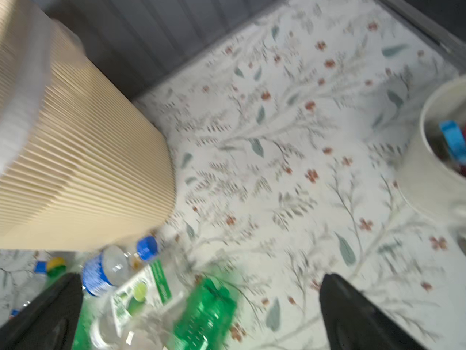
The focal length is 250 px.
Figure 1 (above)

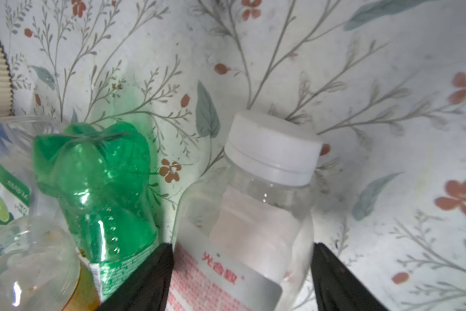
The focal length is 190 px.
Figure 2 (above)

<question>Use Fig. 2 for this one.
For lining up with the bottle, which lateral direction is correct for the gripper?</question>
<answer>left</answer>
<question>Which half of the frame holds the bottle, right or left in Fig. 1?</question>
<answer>left</answer>
